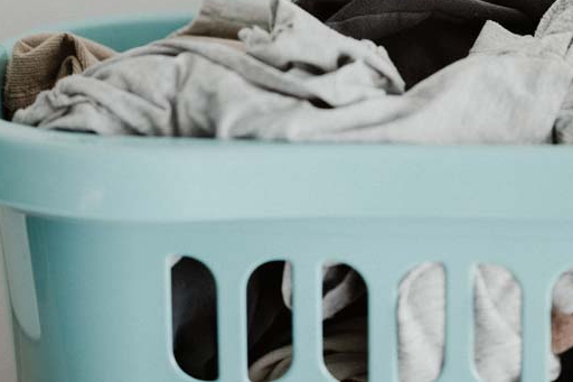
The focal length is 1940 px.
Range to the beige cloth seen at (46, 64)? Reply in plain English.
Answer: The distance between the lens and the beige cloth seen at (46, 64) is 110.8 cm.
